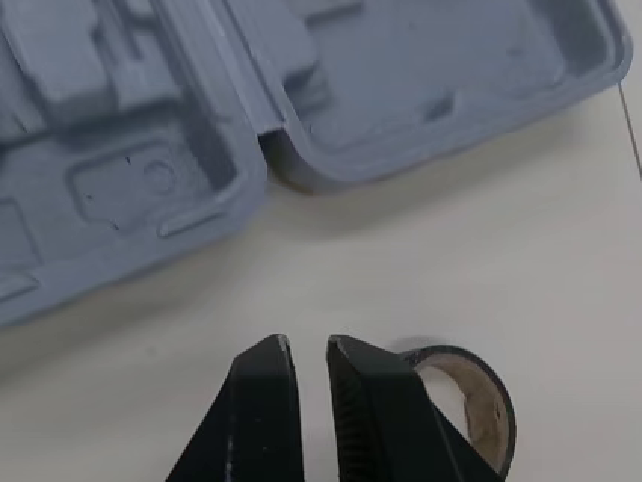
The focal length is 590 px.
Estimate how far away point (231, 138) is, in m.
0.133
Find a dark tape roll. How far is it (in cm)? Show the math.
Position in the image: (491, 416)
Endpoints: (434, 345), (514, 449)
Size in the image = √((514 - 434)² + (449 - 345)²) = 131 px
Real size ≈ 3.5 cm
Distance from the camera = focal length × real size / size in the image = 590 × 3.5 / 131 = 15.8 cm
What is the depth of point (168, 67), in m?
0.137
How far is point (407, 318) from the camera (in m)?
0.158
